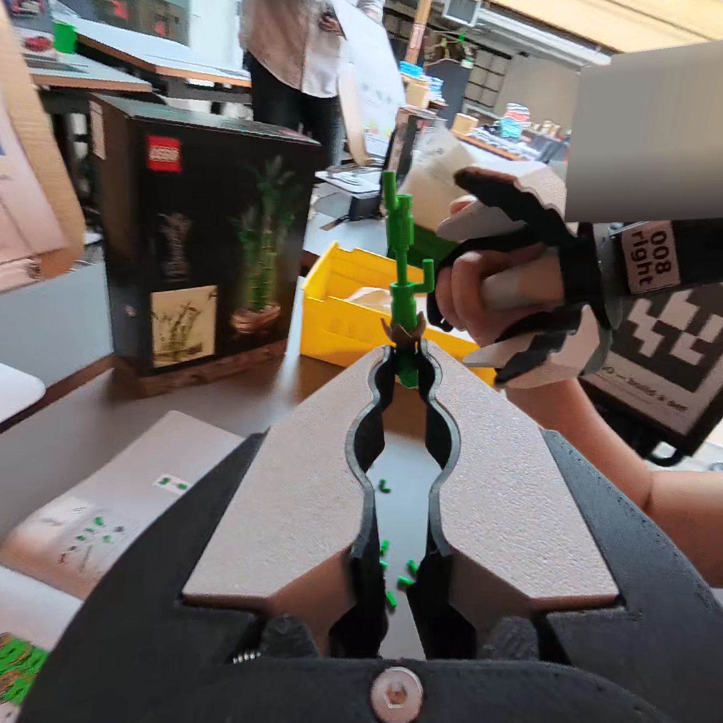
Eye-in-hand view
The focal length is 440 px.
the point at (132, 337) depth from viewpoint: 45.9 centimetres
the point at (235, 365) / the point at (132, 337) distance: 12.2 centimetres
larger camera distance the point at (615, 497) or the point at (437, 314): the point at (437, 314)
range to the point at (432, 425): 10.2 centimetres
